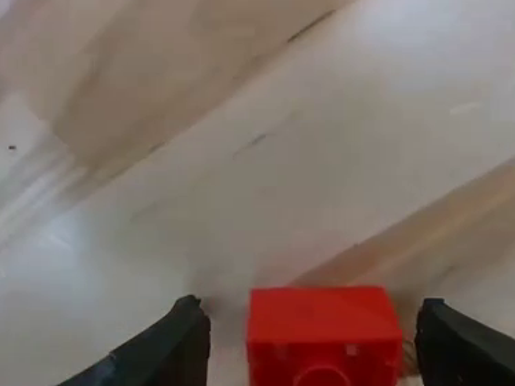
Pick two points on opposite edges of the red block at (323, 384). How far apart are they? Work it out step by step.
Actual size ~ 3.1 cm
Opposite edges: (249, 384), (395, 384)
Size in the image = 395 - 249 = 146 px
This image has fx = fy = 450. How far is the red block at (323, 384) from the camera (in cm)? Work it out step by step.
Depth = focal length * actual size / size in the image = 450 * 3.1 / 146 = 9.6 cm
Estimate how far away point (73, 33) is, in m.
0.086
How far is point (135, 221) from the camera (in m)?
0.105
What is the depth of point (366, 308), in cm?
10.1
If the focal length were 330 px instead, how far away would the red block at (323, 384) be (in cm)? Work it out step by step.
Depth = focal length * actual size / size in the image = 330 * 3.1 / 146 = 7.0 cm
